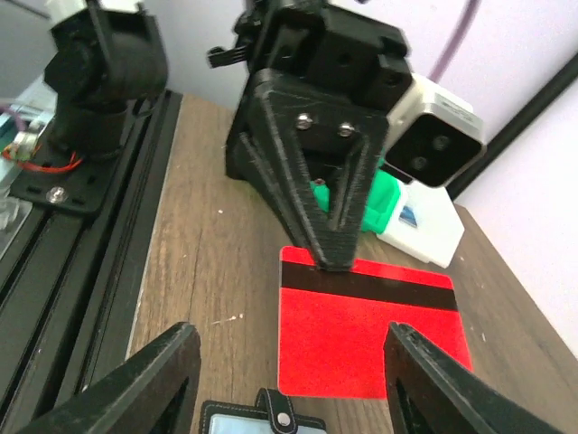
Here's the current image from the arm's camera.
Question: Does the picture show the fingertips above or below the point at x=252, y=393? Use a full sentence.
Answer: The fingertips appear above the point at x=252, y=393 in the picture.

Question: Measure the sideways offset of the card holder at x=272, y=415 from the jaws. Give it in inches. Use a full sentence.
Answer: The left-right offset of the card holder at x=272, y=415 with respect to the end effector is 0.5 in left.

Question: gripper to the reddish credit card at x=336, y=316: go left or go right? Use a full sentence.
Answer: To bring the tool in line with the reddish credit card at x=336, y=316, nudge it right.

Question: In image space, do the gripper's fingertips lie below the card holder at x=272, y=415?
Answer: No.

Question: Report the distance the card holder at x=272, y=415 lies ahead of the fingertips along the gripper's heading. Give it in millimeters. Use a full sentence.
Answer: Looking down the gripper's axis, the fingertips are behind the card holder at x=272, y=415 by 93 mm.

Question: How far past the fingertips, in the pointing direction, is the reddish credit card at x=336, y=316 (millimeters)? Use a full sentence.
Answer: Projected onto the approach axis, the distance from the fingertips to the reddish credit card at x=336, y=316 comes to 32 mm.

